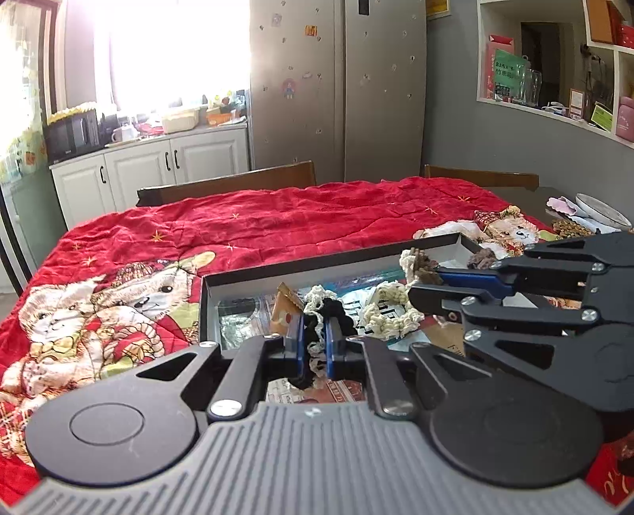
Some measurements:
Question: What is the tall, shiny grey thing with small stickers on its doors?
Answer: It is a refrigerator.

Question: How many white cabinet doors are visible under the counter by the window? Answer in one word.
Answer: Three

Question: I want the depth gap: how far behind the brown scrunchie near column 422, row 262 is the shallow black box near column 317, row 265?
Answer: around 5.1 inches

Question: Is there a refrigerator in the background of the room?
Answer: Yes, a refrigerator stands in the background.

